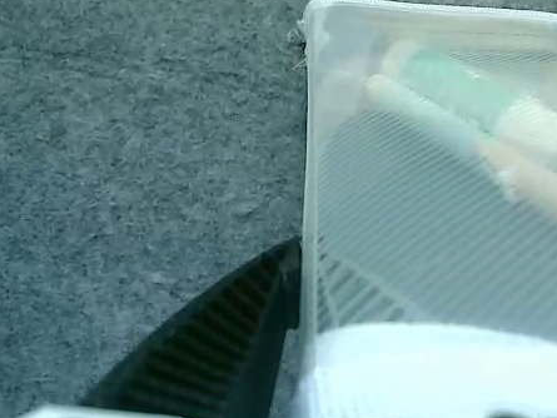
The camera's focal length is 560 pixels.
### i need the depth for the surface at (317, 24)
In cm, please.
Somewhere near 25 cm.

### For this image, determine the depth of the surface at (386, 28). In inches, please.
Estimated at 10 in.

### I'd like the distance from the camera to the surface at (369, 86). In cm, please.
Approximately 24 cm.

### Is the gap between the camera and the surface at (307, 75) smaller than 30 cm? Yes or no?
Yes

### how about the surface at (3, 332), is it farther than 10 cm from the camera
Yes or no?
Yes

